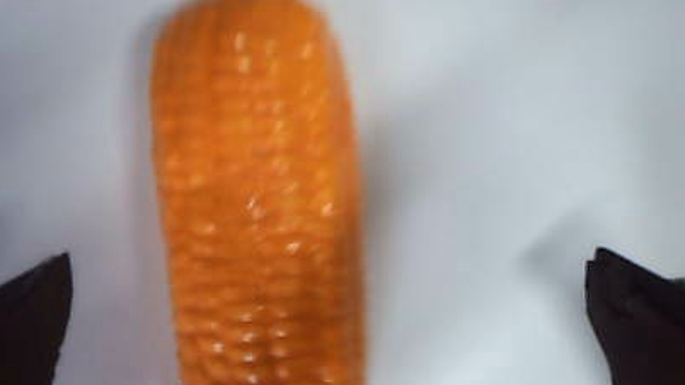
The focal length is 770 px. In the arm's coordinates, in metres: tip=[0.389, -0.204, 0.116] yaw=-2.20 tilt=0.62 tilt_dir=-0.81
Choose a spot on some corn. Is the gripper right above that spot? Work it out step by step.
Corn: pixel (249, 103)
Where the gripper would land: (311, 288)
Error right in the image ≈ -0.014 m
Error up in the image ≈ 0.040 m
Image right, in the arm's axes = (cos(yaw), sin(yaw)) = (cos(-2.20), sin(-2.20)) = (-0.589, -0.808)
Image up, in the arm's axes = (-sin(yaw), cos(yaw)) = (0.808, -0.589)
Move = error right × image right + error up × image up = -0.014 × (-0.589, -0.808) + 0.040 × (0.808, -0.589) = (0.041, -0.012) m
Goal = tip + move = (0.389, -0.204) + (0.041, -0.012) = (0.430, -0.216) m
Length of the move = √(0.041² + (-0.012)²) = 0.043 m
Lined up (within 0.02 m)? 0.043 ≥ 0.02, so no
